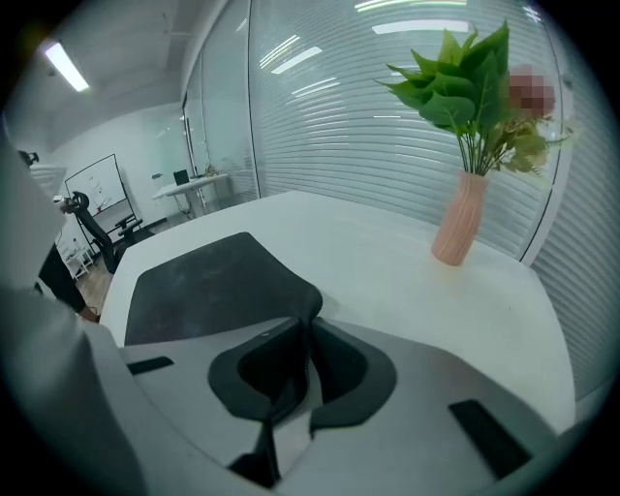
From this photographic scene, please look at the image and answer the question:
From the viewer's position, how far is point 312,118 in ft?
1.347

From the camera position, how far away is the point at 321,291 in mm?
165

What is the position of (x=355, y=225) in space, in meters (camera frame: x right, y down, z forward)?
(0.098, -0.046, 0.309)

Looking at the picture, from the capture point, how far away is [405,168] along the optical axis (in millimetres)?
306

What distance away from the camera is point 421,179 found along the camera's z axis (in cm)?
29.1

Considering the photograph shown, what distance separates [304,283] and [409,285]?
134 millimetres

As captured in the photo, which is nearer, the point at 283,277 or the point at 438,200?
the point at 283,277

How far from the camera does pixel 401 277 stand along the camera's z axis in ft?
0.580

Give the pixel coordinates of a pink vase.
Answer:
[463,219]

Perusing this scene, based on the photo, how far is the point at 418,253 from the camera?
21.8cm

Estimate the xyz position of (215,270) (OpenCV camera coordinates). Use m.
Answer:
(-0.121, 0.031, 0.169)

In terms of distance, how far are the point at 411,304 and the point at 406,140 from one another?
14.55 inches

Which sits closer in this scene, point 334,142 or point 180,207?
point 334,142

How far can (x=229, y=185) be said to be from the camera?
115.5 centimetres

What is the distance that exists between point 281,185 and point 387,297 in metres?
0.673

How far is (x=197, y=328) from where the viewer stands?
12.0 cm

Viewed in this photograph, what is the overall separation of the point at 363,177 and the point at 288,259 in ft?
1.126

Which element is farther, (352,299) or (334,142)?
(334,142)
